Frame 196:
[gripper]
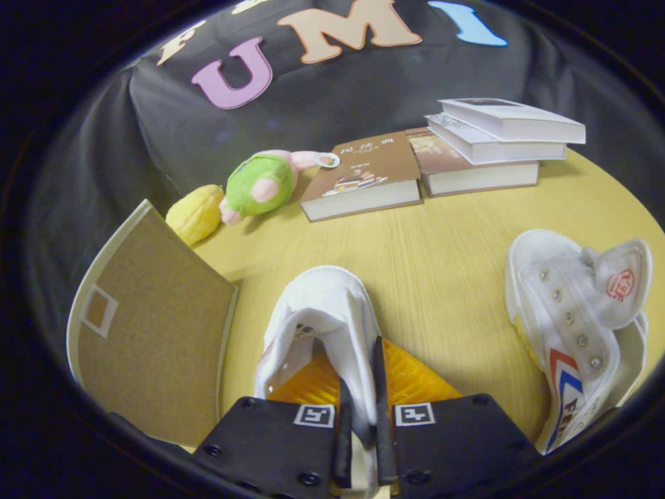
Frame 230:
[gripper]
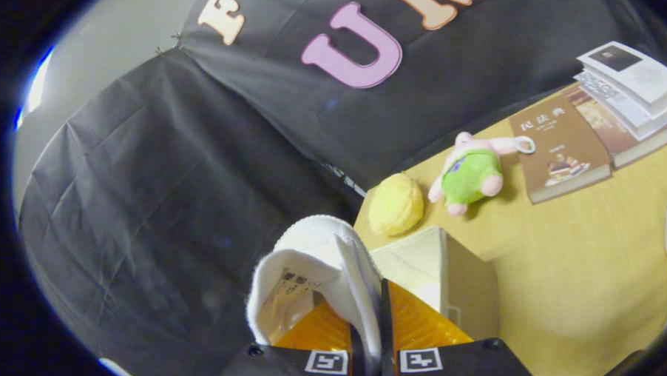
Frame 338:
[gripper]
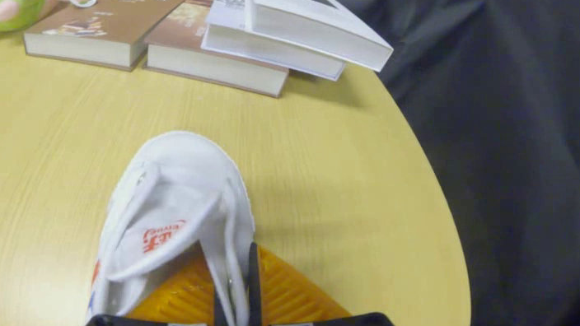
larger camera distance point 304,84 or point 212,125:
point 304,84
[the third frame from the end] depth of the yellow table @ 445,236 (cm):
22.2
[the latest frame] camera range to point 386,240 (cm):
24.7
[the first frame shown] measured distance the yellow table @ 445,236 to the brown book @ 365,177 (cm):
14.7
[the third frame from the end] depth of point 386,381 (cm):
8.7
